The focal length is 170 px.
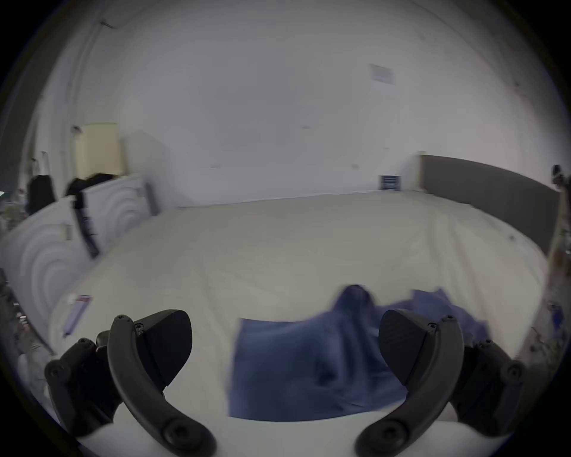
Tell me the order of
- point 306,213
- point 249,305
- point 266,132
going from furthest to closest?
point 266,132 → point 306,213 → point 249,305

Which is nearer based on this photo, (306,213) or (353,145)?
(306,213)

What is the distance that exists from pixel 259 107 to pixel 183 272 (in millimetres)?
1078

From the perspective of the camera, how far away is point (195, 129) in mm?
958

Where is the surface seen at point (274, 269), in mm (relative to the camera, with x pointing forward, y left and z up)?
(412, 28, -101)

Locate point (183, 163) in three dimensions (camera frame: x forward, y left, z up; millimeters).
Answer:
(1048, 761, 491)

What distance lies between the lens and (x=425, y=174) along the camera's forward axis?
0.974m

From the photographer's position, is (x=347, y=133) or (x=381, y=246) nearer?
(x=381, y=246)

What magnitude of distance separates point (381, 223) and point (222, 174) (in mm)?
1031

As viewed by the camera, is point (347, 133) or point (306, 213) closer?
point (306, 213)

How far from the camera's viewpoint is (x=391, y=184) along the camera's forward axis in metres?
1.147

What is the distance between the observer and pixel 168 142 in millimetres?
971

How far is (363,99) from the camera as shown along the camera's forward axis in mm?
909

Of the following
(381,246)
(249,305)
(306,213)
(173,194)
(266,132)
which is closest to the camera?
(249,305)

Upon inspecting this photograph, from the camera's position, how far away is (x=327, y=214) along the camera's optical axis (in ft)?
2.545

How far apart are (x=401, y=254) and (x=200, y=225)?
80.9 cm

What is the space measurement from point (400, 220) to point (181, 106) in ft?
5.137

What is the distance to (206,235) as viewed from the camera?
2.038ft

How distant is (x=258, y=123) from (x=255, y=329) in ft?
3.751

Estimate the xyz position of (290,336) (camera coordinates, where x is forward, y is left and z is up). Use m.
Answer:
(0.238, -0.007, -0.174)

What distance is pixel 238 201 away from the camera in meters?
1.176

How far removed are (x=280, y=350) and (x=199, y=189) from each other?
1.215 meters

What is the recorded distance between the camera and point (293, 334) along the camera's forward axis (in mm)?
241
